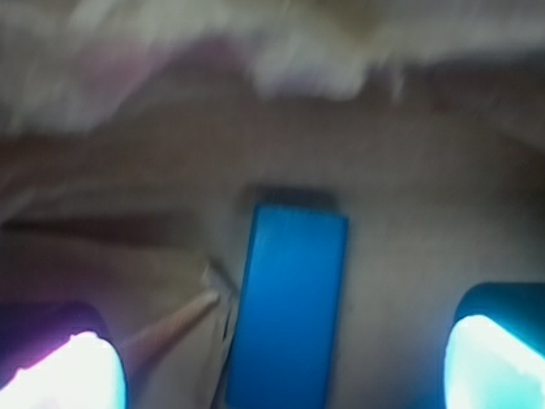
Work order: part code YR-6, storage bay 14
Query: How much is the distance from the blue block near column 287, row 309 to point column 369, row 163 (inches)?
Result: 2.1 inches
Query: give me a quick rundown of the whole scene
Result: A blue rectangular block sits on a dull brownish surface between two brightly lit gripper tips. There's crumpled, pale material along the top and a thin tan stick-like piece to the left of the block. The image is dim and a bit blurry.
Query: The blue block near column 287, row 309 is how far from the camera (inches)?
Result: 5.3 inches
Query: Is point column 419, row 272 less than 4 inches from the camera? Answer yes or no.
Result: No
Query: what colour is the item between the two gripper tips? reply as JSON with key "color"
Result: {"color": "blue"}
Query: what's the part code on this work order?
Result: The part code is YR-6.
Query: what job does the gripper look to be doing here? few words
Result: Reaching to grasp an object
